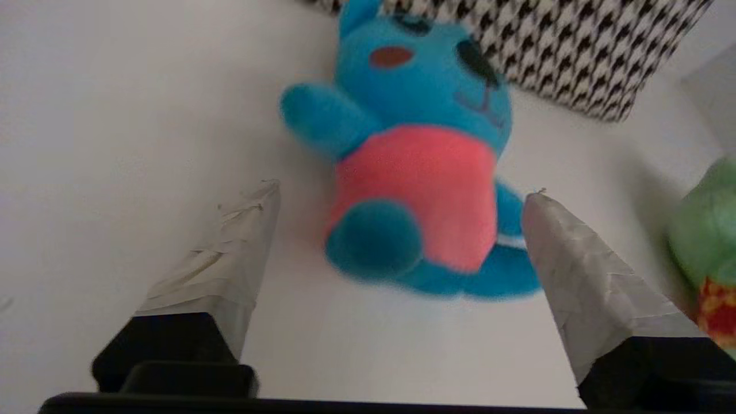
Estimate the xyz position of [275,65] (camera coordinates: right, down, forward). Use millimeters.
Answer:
(-65, -102, 262)

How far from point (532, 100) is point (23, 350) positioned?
43.0 cm

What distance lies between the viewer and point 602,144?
41.2 cm

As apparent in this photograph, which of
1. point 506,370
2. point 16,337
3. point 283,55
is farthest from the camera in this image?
point 283,55

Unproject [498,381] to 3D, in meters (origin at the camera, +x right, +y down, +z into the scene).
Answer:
(0.075, 0.099, 0.215)

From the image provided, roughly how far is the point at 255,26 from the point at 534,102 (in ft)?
0.933

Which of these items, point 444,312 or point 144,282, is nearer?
point 144,282

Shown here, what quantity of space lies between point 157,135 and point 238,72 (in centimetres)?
7.4

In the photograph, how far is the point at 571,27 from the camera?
30.2cm

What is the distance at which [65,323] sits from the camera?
146 millimetres

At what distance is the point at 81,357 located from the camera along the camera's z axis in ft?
0.471

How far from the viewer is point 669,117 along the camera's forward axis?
545mm

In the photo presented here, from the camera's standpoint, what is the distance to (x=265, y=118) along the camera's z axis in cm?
23.7

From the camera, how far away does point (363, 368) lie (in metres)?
0.187

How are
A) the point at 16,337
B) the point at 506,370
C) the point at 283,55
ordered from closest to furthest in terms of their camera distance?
the point at 16,337 → the point at 506,370 → the point at 283,55

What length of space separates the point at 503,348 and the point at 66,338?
22.0 centimetres

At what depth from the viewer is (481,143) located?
19.8cm

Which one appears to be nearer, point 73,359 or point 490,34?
point 73,359

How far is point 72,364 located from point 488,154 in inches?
8.13

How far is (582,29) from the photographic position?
30.2 cm

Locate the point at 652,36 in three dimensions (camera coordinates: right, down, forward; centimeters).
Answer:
(24.0, -14.8, 31.3)

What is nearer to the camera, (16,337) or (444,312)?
(16,337)

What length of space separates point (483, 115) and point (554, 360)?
163 millimetres
